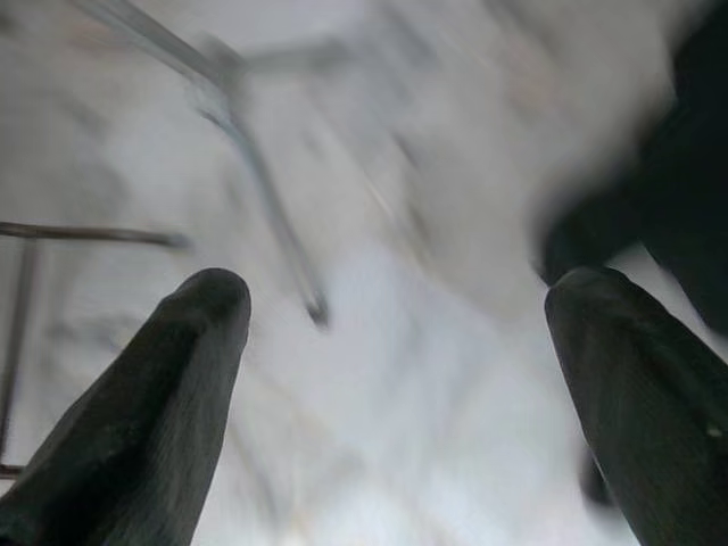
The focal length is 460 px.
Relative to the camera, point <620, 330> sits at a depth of 3 in.
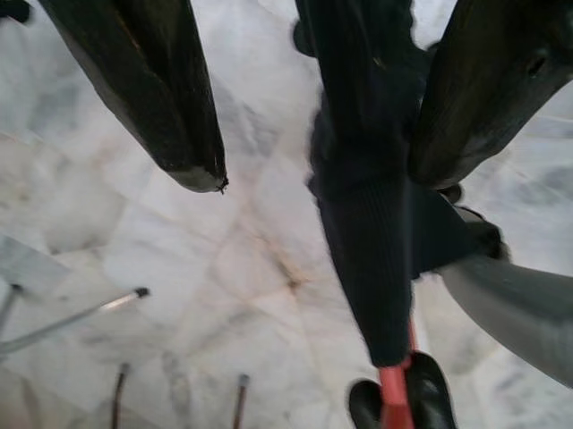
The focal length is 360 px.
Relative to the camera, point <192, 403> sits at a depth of 45 in.
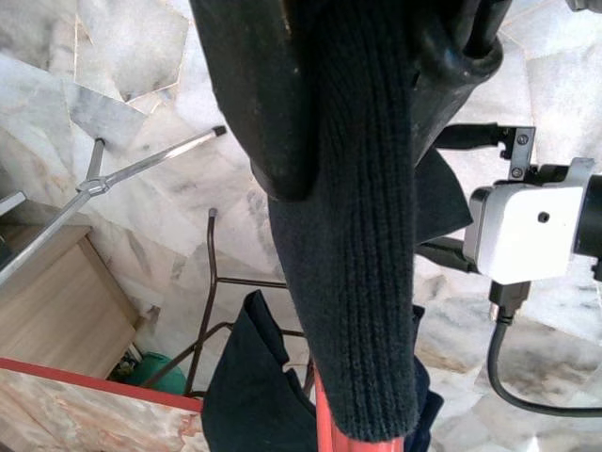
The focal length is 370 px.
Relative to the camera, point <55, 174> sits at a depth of 53 in.
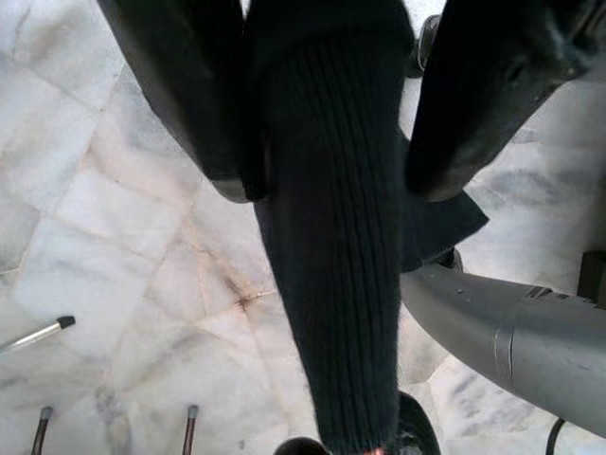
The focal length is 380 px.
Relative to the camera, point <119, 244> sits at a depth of 34 in.
